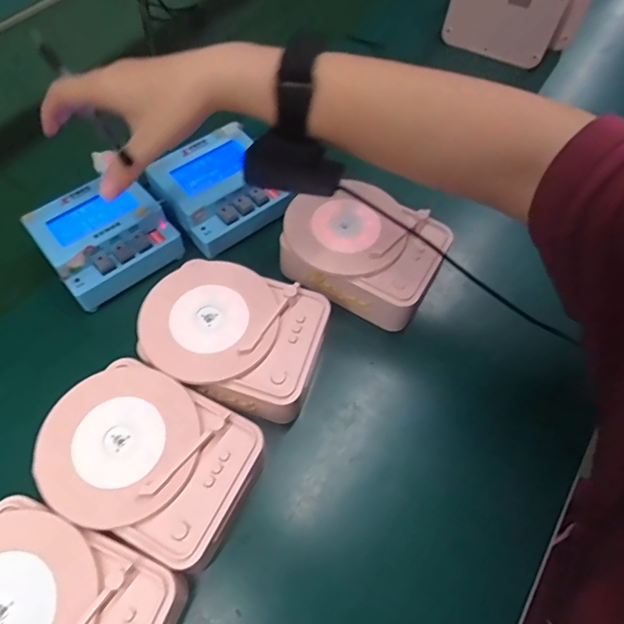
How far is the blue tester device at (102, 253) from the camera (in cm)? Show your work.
Edges: (53, 267), (159, 203)
True size ≈ 11.0 cm
Size in the image = √((159 - 53)² + (267 - 203)²) = 124 px
Focal length ≈ 480 px
Distance = focal length · true size / size in the image = 480 · 11.0 / 124 = 42.6 cm
